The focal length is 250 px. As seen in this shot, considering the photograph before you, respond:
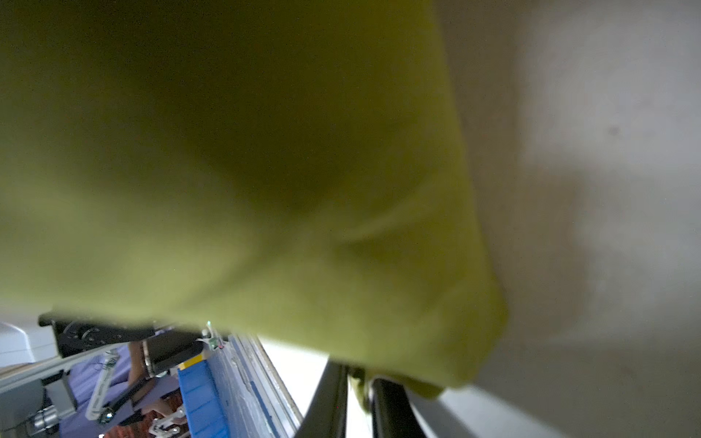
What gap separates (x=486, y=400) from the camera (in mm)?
66

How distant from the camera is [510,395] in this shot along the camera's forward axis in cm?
6.1

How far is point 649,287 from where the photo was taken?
1.55 inches

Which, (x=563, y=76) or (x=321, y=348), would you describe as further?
(x=321, y=348)

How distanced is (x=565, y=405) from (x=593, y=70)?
0.061 metres

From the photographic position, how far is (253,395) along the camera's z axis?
29.0 centimetres

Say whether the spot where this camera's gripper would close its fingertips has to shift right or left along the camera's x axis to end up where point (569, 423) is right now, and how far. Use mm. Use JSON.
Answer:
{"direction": "right", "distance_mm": 46}

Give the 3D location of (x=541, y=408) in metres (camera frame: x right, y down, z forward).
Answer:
(0.041, 0.042, 0.056)

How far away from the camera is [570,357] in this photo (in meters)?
0.050

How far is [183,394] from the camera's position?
1.808 feet

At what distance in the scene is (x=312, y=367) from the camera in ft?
0.487

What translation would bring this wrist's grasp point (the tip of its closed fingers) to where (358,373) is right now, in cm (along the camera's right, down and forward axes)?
(0.1, -0.3, -1.7)

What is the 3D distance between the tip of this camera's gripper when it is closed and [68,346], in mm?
362

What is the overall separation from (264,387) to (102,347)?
21.2 centimetres

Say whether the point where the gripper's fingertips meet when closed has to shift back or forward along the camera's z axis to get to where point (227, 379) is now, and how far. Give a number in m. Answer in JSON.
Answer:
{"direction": "forward", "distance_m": 0.331}

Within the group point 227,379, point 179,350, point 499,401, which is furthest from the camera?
point 179,350

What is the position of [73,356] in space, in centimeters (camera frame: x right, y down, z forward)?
(-31.5, 14.8, 27.0)

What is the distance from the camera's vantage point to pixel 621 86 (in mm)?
37

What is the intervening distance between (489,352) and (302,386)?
15.1 cm

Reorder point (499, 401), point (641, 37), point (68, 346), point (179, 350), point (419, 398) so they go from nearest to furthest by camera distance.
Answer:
point (641, 37) → point (499, 401) → point (419, 398) → point (68, 346) → point (179, 350)

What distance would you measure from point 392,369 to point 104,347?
0.397 meters

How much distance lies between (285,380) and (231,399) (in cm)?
36.0

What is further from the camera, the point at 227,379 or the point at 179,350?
the point at 179,350

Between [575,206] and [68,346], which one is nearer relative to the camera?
[575,206]

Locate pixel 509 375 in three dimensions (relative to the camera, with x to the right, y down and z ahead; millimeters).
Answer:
(37, 37, 60)

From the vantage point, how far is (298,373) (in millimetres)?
170
